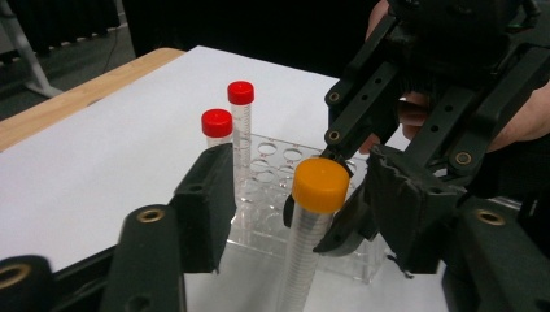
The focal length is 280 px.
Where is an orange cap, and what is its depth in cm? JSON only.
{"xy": [322, 177], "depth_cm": 10.3}
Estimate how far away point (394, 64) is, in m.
0.142
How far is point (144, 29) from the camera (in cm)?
137.4
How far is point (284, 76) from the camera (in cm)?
52.6
